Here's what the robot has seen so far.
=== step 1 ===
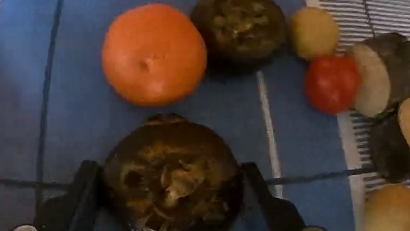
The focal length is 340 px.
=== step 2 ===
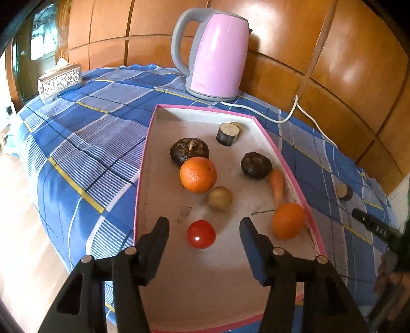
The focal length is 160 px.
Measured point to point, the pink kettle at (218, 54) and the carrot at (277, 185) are 30.1 centimeters apart.
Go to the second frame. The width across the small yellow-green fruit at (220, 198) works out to 2.5 centimeters.
